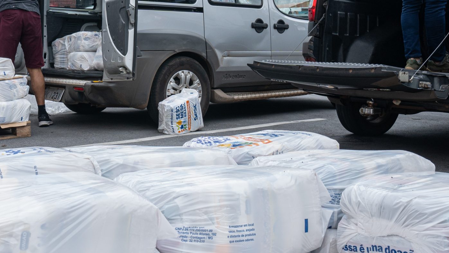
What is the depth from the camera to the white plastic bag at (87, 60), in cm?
665.2
